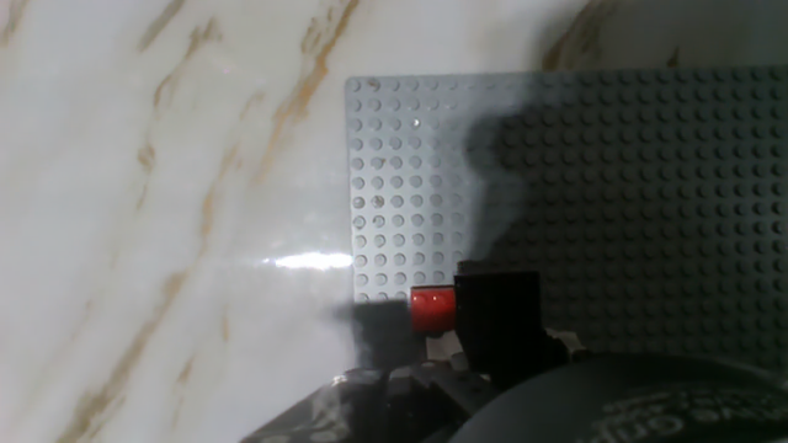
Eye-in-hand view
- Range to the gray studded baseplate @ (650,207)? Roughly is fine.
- The camera is 23 cm from the gray studded baseplate @ (650,207).
